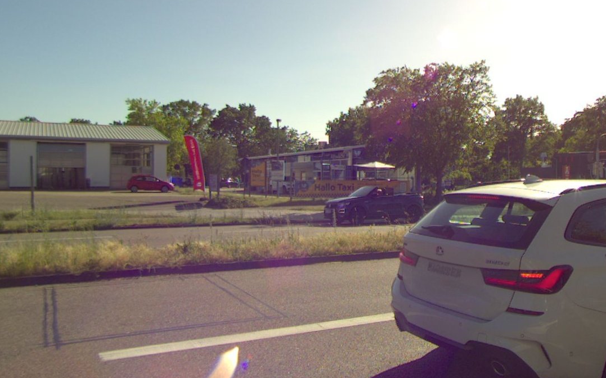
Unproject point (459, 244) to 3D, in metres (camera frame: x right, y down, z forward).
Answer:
(1.04, 0.35, 3.57)

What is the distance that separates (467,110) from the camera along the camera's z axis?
32.7 meters

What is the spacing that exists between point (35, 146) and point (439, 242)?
54872 mm

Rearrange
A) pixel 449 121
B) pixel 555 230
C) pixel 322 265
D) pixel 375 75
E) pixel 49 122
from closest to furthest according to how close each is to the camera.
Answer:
pixel 555 230
pixel 322 265
pixel 449 121
pixel 375 75
pixel 49 122

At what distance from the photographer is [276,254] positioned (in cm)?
929

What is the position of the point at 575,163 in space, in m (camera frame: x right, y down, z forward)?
(38.00, -3.43, 73.60)

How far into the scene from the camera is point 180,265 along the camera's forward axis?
28.2ft

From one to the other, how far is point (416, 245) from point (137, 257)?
5.62 m

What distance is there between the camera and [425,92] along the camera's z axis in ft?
105

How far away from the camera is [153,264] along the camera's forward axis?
8.47 metres

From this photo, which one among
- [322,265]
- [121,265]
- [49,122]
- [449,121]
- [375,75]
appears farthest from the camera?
[49,122]

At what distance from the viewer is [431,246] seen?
152 inches

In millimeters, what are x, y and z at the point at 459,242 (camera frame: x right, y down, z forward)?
(1036, 342, 3567)

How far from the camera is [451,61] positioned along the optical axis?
31.8 meters

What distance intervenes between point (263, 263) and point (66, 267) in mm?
2780

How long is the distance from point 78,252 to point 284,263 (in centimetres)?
301

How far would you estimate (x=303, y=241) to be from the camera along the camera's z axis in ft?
32.2

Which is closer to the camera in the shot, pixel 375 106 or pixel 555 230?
pixel 555 230

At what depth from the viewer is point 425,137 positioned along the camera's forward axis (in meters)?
29.7

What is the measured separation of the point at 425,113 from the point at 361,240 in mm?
21756

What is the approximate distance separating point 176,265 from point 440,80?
90.6ft

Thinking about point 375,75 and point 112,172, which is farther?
point 112,172

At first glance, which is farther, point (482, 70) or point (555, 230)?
point (482, 70)
